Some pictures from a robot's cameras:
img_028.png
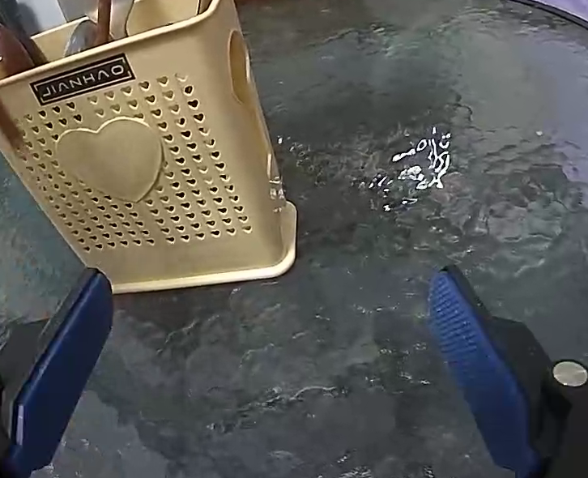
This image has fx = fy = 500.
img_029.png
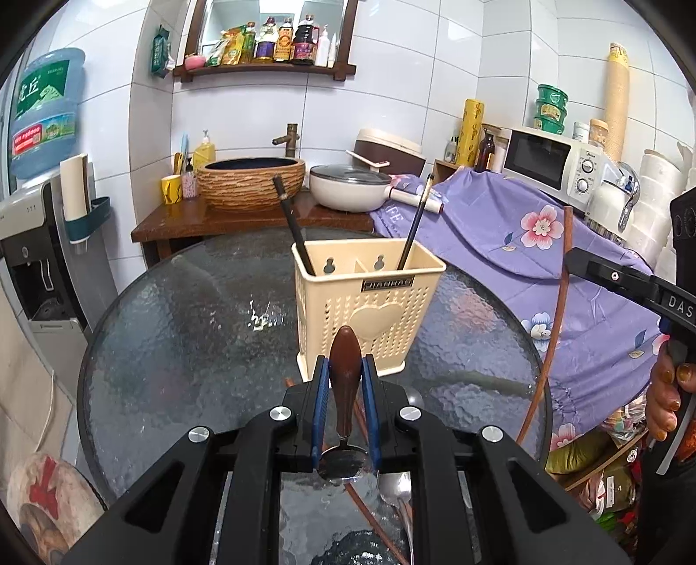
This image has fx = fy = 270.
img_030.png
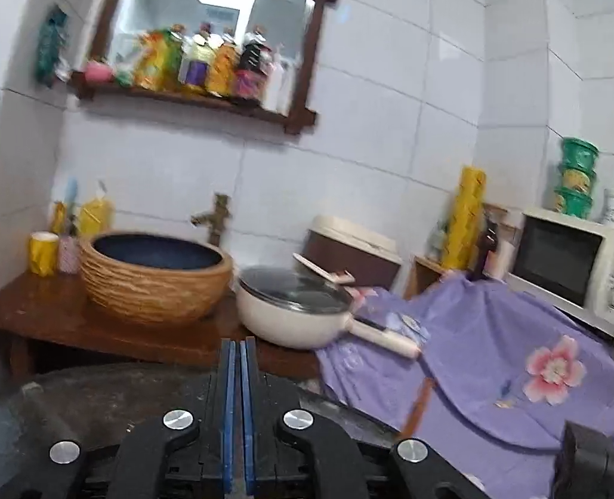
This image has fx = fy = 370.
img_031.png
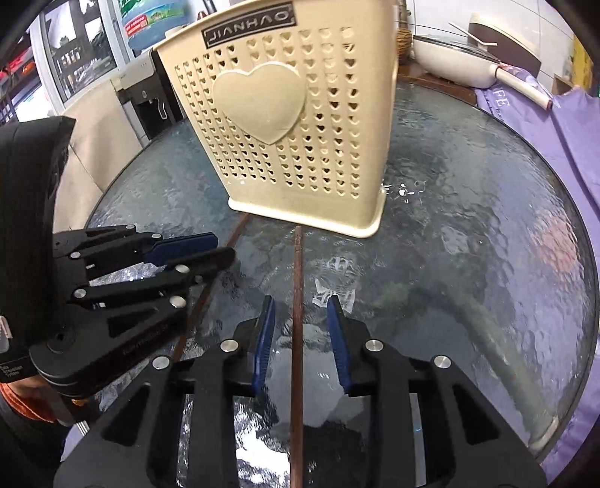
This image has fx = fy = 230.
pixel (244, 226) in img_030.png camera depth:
115.1 cm.
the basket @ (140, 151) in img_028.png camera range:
23.2 cm.
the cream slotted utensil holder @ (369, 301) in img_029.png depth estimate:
24.4 cm.
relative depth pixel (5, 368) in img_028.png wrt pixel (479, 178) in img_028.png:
-22.4 cm.
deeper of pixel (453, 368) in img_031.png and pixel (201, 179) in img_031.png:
Pixel (201, 179) in img_031.png.
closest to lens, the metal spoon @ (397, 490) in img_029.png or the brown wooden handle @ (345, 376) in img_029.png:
The brown wooden handle.
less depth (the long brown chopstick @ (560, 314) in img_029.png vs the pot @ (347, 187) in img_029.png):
The long brown chopstick.
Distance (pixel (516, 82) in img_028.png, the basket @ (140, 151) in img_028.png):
30.6 cm.
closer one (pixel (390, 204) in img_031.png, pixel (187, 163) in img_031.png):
Pixel (390, 204) in img_031.png.
